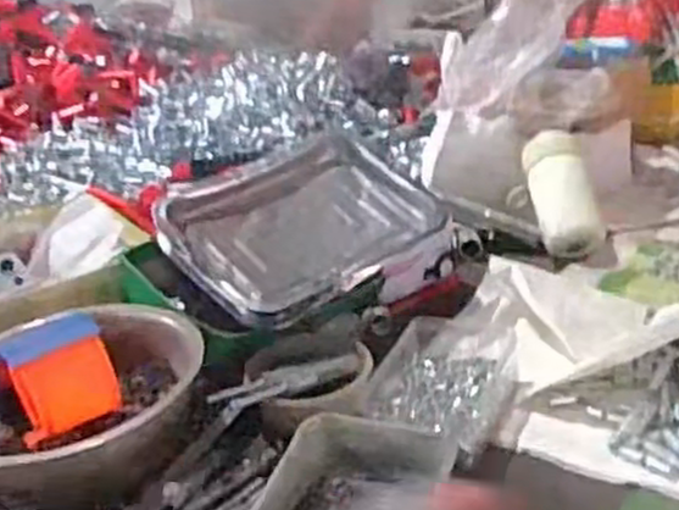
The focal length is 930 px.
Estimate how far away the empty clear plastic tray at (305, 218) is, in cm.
93.2
